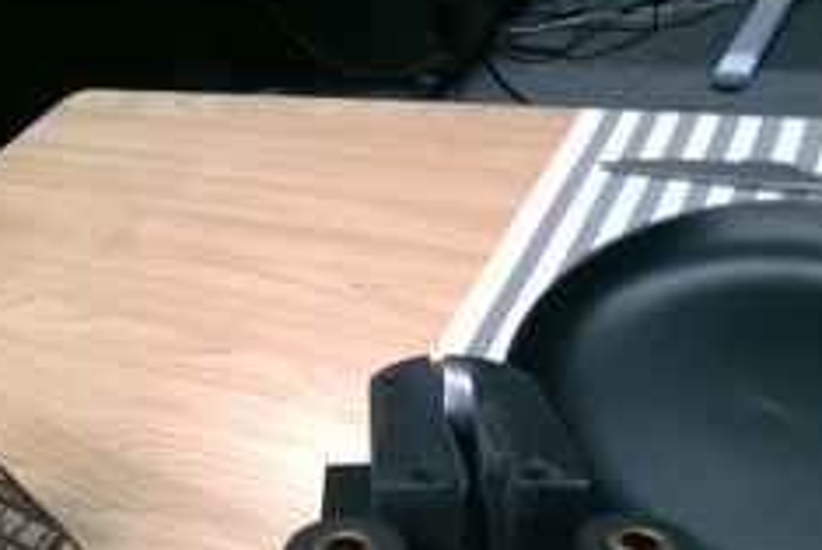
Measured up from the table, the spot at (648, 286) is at 1.6 centimetres.
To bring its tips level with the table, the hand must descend 17.8 centimetres.
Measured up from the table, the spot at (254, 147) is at 0.0 centimetres.
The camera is 26.5 centimetres above the table.
